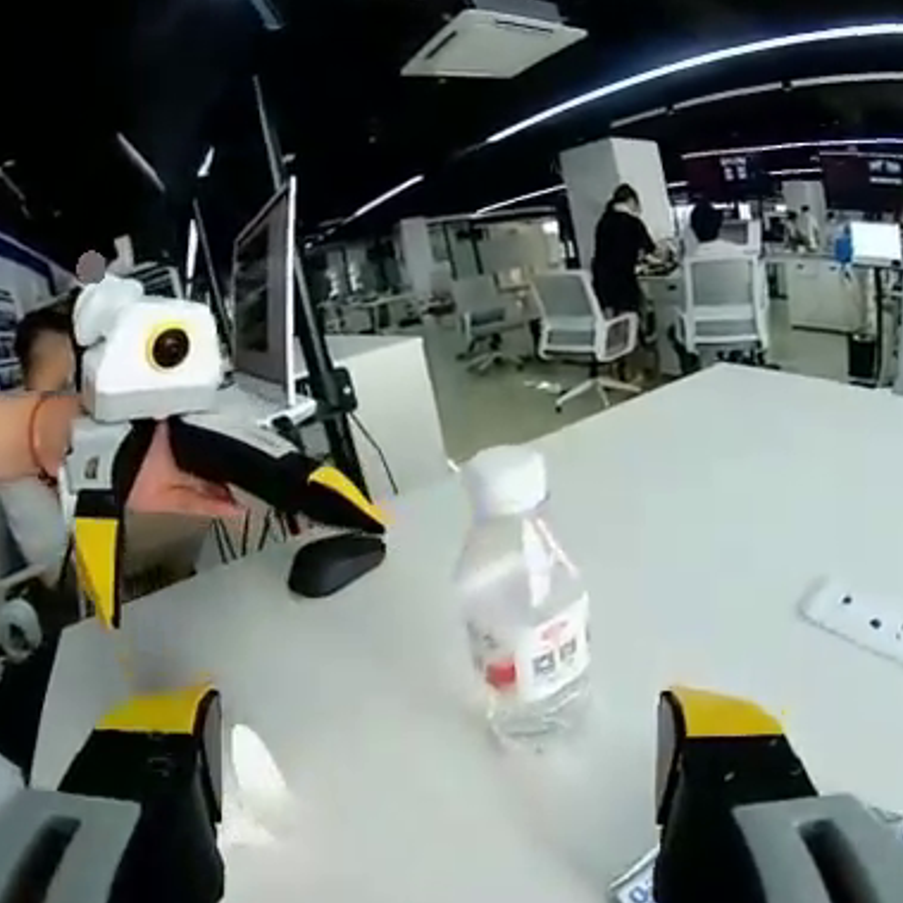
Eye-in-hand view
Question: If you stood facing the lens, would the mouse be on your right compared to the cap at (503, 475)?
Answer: yes

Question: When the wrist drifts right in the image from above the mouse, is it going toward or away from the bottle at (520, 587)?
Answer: toward

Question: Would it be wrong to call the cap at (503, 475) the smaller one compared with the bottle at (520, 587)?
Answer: no

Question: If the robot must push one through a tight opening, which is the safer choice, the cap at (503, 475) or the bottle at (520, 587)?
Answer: the cap

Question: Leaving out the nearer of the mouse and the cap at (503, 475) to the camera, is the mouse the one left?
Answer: yes

